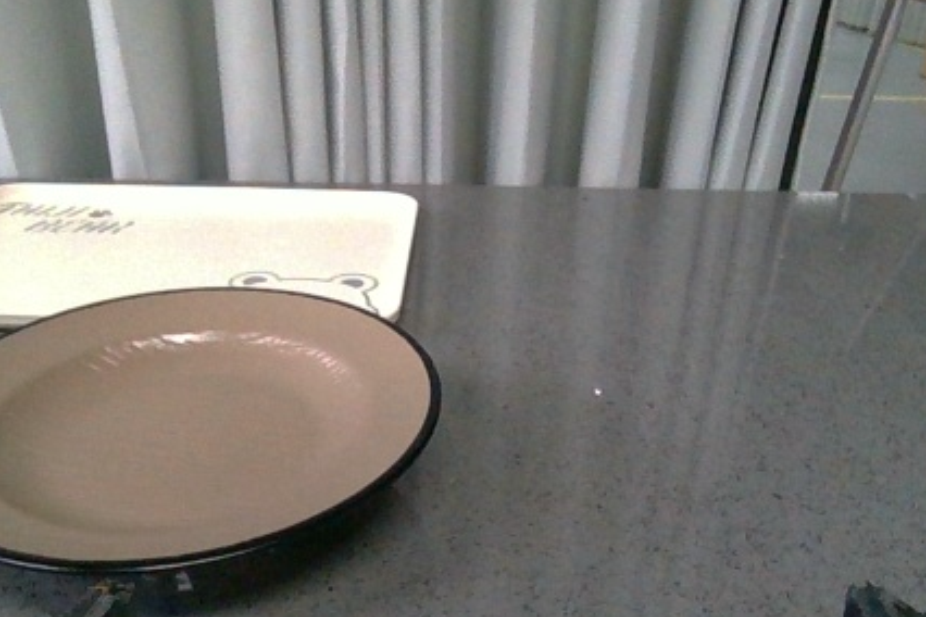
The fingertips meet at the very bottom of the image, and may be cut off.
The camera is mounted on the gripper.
Camera view: the beige plate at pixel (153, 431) left or right of the gripper? Tell me briefly.
=> Left.
How far in front of the tool tip does the beige plate sit along the tool axis, ignoring sideways offset? Tell me briefly.
=> Around 26.3 cm to go.
